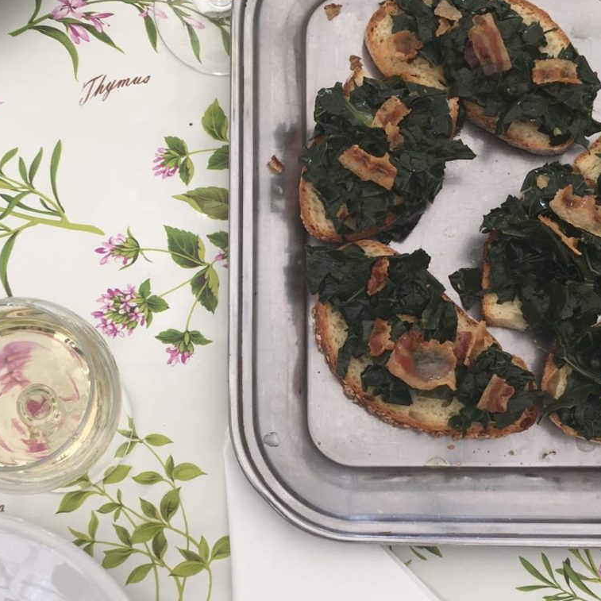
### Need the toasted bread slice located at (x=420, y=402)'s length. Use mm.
105 mm

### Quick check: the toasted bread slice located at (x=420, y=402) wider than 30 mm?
Yes

